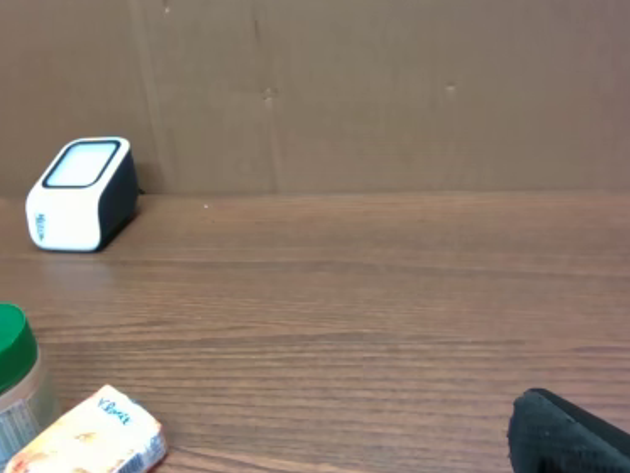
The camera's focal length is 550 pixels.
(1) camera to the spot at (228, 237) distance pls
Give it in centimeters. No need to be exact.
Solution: I'd estimate 57 cm.
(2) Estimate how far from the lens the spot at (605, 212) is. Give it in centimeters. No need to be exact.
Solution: 55 cm from the camera.
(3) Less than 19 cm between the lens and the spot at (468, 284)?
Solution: Nope
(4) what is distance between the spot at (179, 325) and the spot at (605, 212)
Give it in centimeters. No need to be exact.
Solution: Approximately 41 cm.
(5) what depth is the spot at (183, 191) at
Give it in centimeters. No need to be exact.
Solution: Close to 69 cm.
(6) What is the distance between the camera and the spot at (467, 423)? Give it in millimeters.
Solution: Around 335 mm.
